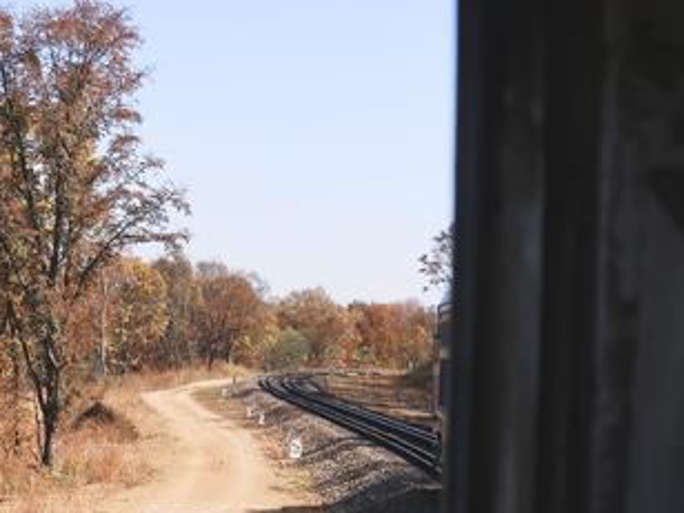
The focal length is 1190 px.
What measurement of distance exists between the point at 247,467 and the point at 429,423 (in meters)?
11.7

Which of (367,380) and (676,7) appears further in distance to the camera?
(367,380)

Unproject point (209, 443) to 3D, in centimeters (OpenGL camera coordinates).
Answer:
(-381, -538, -3399)

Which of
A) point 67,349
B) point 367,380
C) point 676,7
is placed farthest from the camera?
point 367,380

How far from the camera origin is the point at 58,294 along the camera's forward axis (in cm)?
2499

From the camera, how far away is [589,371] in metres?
2.47

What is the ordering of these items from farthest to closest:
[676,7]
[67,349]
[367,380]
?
[367,380] > [67,349] > [676,7]

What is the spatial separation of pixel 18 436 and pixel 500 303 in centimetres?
2371

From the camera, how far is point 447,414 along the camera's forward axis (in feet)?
8.75

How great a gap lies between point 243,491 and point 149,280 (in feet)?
110

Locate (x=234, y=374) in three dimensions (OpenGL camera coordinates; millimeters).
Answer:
(-7158, -7835, -78616)

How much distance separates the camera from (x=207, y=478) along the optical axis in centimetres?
2574

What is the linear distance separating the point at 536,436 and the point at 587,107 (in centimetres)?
70

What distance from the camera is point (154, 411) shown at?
46.2 meters

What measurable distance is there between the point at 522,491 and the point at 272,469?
2575 centimetres

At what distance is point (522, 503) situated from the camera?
2.49 m

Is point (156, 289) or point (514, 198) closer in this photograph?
point (514, 198)

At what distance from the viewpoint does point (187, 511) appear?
20.9 metres

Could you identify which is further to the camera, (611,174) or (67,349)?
(67,349)

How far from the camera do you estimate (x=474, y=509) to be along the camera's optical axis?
2514 mm

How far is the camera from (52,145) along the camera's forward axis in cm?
2465

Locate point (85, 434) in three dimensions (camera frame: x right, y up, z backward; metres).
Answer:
(-7.22, -5.00, -33.15)

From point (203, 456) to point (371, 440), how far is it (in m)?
4.53
